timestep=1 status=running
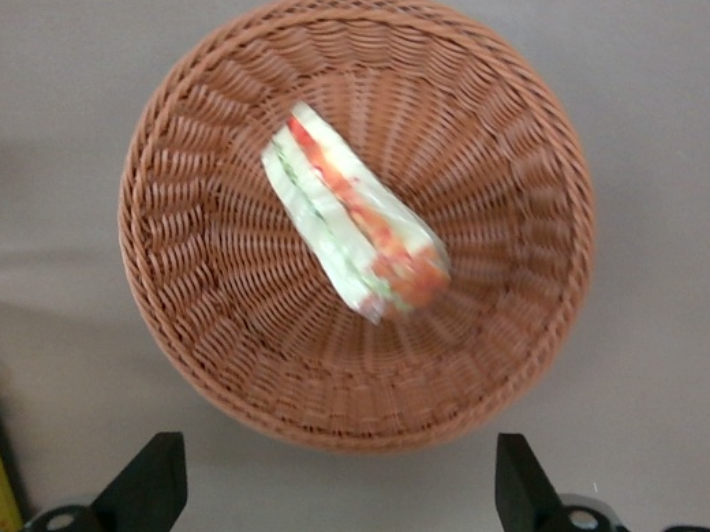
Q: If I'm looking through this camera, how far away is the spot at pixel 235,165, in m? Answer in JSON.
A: {"value_m": 0.361}
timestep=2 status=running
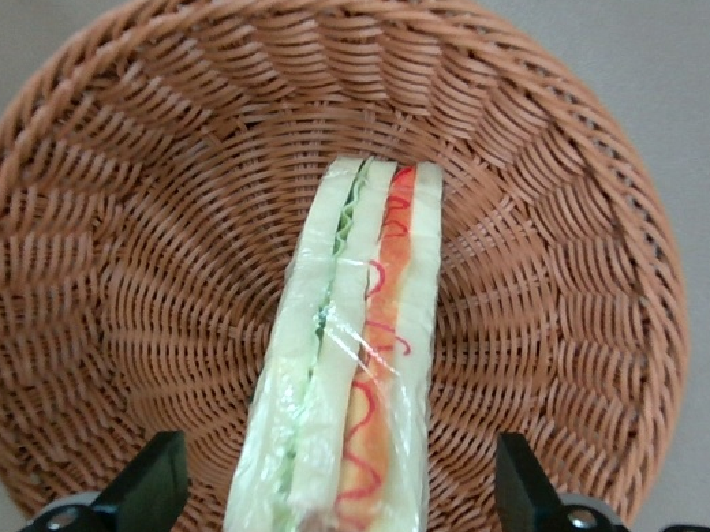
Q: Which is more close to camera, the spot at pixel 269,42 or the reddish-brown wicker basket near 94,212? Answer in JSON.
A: {"value": "spot at pixel 269,42"}
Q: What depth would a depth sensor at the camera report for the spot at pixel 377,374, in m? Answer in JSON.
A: {"value_m": 0.160}
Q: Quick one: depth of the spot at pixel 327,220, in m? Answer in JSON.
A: {"value_m": 0.196}
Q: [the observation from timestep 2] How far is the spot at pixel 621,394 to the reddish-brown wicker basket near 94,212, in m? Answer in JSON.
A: {"value_m": 0.240}
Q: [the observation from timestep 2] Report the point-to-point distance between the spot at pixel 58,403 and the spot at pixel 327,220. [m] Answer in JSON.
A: {"value_m": 0.160}
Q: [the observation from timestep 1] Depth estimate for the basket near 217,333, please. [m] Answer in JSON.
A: {"value_m": 0.382}
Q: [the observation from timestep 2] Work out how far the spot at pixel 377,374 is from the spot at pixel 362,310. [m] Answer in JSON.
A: {"value_m": 0.022}
